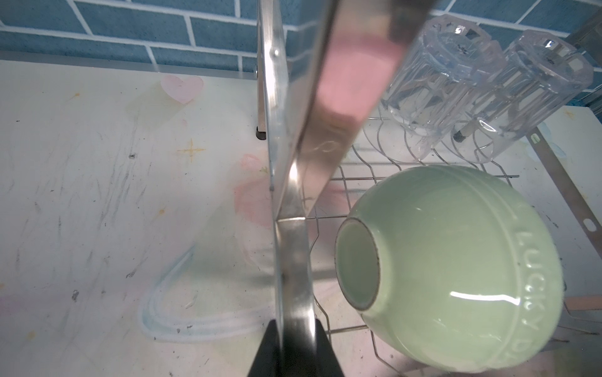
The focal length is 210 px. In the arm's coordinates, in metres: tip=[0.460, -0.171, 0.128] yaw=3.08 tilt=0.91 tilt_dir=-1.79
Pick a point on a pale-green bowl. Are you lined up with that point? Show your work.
Pale-green bowl: pixel (456, 268)
Where the gripper would land, going straight down: (291, 328)
Offset right in the image ≈ 0.063 m
Offset up in the image ≈ 0.021 m
Image right, in the arm's axes = (cos(yaw), sin(yaw)) = (cos(3.08), sin(3.08)) = (-0.998, 0.062)
Image up, in the arm's axes = (-sin(yaw), cos(yaw)) = (-0.062, -0.998)
Move = offset right × image right + offset up × image up = 0.063 × (-0.998, 0.062) + 0.021 × (-0.062, -0.998) = (-0.064, -0.017) m
Goal = tip + move = (0.460, -0.171) + (-0.064, -0.017) = (0.396, -0.188) m
Distance to move = √((-0.064)² + (-0.017)²) = 0.066 m
Lined up (within 0.02 m)? 0.066 ≥ 0.02, so no
